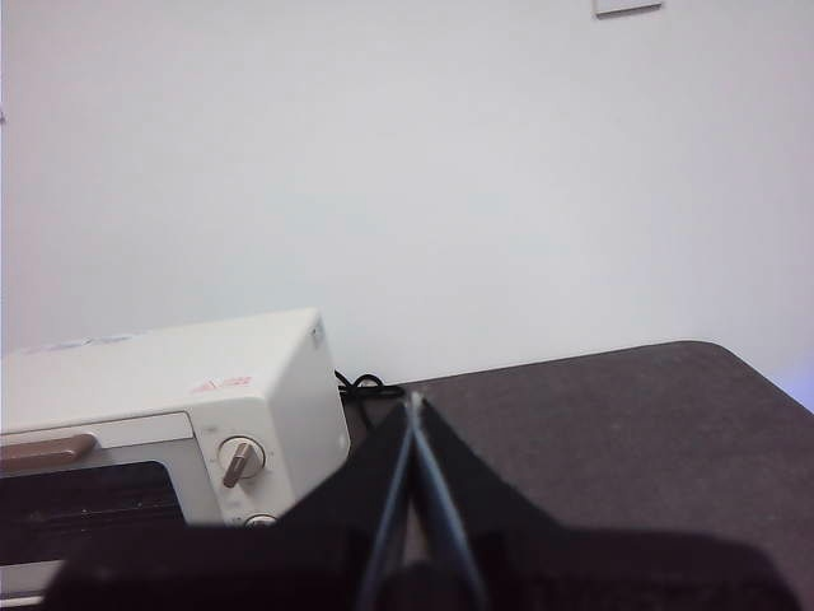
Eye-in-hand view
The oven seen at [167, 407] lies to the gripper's left.
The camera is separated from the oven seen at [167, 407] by 17 inches.
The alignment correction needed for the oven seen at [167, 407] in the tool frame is 8 inches left and 6 inches down.
